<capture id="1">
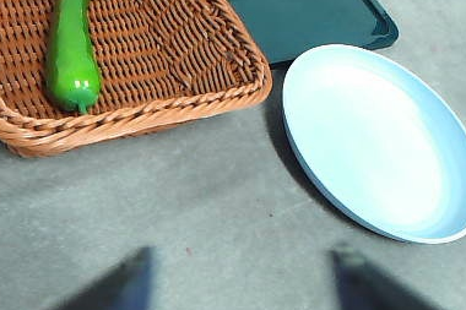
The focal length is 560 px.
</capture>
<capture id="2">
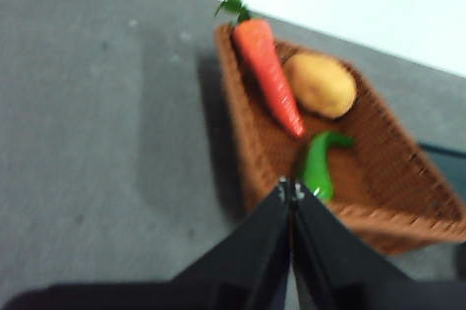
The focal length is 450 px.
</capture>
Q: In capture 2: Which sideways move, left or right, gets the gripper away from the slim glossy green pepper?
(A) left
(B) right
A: (A) left
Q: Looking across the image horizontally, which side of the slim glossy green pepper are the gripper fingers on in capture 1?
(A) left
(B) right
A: (B) right
